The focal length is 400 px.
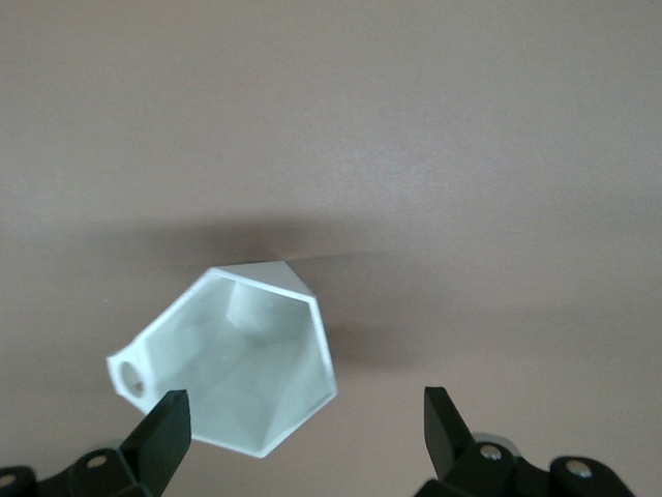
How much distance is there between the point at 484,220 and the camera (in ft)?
0.867

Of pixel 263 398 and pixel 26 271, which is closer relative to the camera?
pixel 263 398

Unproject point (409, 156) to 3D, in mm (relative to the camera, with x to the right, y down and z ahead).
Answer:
(49, -60, 258)

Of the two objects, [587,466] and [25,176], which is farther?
[25,176]

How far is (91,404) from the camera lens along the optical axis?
27.5cm

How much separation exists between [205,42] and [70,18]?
83mm

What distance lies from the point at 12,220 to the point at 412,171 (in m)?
0.262

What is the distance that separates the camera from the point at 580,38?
9.89 inches

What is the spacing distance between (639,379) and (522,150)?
0.183 metres

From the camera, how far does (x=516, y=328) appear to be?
10.78 inches

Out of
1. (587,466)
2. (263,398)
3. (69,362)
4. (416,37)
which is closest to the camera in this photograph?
(587,466)

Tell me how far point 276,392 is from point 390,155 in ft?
0.522

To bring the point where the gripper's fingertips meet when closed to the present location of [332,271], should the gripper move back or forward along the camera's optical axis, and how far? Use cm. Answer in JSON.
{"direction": "forward", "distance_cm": 10.3}

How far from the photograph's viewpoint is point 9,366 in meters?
0.271

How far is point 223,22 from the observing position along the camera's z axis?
9.71 inches

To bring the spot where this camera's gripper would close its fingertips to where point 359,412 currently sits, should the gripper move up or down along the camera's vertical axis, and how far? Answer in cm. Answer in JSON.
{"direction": "down", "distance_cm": 5.4}

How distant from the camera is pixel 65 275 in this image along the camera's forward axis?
0.264 meters

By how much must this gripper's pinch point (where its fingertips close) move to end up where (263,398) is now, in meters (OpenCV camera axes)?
(-0.027, 0.019, 0.048)

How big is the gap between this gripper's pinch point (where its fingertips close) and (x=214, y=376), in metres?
0.080

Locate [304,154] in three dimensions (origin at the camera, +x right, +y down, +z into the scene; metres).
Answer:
(-0.019, -0.061, 0.257)

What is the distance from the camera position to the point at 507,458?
10.1 centimetres

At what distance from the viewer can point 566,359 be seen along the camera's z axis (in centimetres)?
27.7

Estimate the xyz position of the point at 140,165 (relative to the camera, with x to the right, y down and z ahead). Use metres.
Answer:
(-0.124, -0.055, 0.256)

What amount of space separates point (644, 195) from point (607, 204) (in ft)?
0.083

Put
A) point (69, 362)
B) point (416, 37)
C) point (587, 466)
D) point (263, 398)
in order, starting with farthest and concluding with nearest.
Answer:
point (69, 362)
point (416, 37)
point (263, 398)
point (587, 466)

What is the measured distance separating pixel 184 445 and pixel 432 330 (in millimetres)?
178

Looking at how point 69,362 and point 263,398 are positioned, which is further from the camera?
point 69,362
